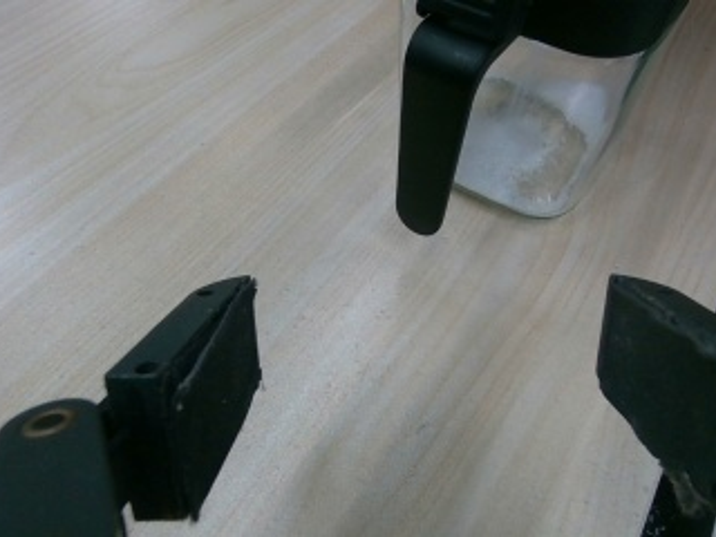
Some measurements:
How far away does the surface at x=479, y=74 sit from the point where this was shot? 11.0 cm
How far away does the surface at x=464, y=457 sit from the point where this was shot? 13.0 cm
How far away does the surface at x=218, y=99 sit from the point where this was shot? 21.5 cm
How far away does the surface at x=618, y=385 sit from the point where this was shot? 8.8 cm
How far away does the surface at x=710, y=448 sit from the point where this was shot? 6.5 cm
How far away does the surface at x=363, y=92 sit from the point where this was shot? 21.4 cm
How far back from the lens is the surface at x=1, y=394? 14.7 cm
